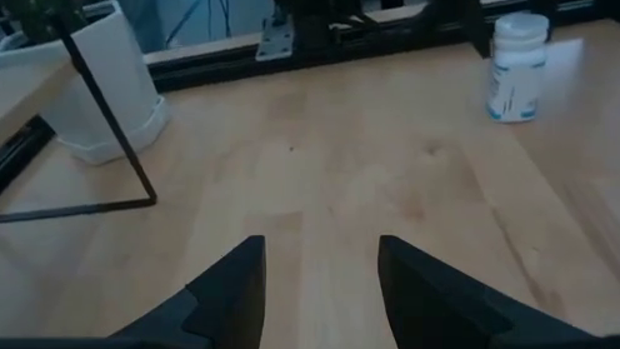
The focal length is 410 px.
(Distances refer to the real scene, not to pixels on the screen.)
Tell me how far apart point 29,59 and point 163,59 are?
1.089 ft

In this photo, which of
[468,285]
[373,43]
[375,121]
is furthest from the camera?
[373,43]

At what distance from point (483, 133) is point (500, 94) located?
3.7 cm

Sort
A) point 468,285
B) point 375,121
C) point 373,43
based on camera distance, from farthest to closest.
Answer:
point 373,43 > point 375,121 > point 468,285

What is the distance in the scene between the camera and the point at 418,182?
1.115ft

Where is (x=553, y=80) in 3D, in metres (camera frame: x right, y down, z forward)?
(0.248, -0.096, 0.429)

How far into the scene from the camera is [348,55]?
55.5 centimetres

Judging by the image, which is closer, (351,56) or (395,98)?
(395,98)

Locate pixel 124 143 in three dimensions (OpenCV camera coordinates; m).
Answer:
(-0.159, -0.027, 0.338)

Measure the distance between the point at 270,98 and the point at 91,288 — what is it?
303 mm

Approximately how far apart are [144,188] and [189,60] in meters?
0.289

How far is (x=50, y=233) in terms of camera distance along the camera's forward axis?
367 millimetres

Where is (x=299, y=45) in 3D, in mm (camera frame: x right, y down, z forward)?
(-16, -179, 569)

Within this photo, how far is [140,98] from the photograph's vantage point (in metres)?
0.456

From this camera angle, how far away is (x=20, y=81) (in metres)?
0.263

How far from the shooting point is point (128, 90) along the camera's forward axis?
0.438m

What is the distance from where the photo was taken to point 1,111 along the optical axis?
226 mm

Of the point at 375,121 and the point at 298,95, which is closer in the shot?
the point at 375,121

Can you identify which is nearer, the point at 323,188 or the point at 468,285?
the point at 468,285

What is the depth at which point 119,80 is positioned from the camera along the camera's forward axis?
0.424 meters

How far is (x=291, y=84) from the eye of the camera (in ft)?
1.751

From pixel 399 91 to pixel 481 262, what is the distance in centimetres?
25.1

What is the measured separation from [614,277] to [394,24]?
434mm
